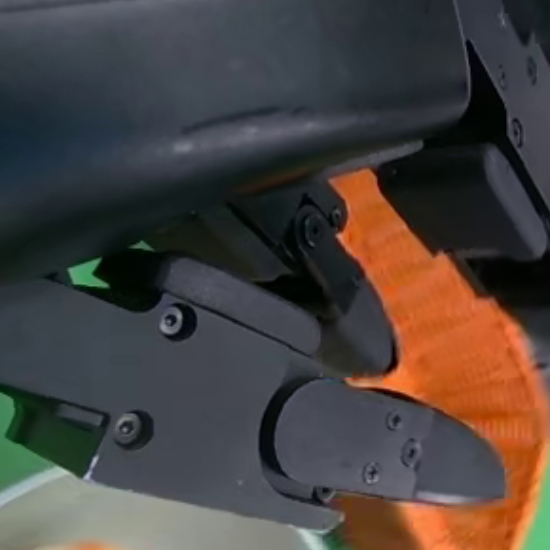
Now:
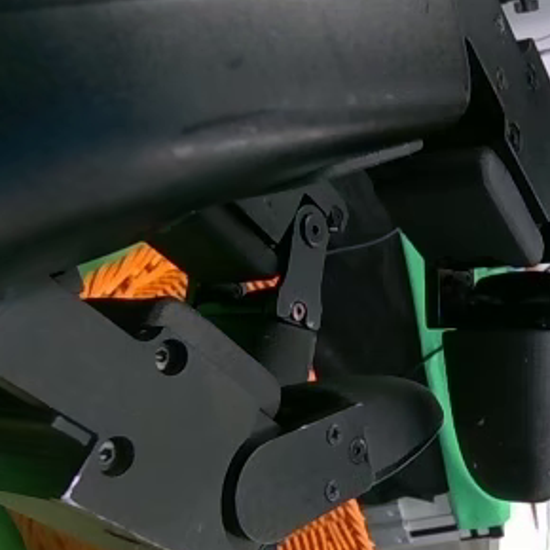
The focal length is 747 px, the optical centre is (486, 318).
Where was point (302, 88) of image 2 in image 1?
on the gripper
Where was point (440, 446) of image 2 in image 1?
out of view
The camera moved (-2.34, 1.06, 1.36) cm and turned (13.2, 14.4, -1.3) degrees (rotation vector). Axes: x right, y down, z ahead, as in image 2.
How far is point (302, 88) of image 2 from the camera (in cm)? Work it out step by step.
Same point in image 1: it moves with the camera, so can't triangulate
Estimated depth ≈ 7.0 cm
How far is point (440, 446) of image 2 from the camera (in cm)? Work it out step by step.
Same point in image 1: out of view, so can't triangulate
Estimated depth ≈ 96.5 cm
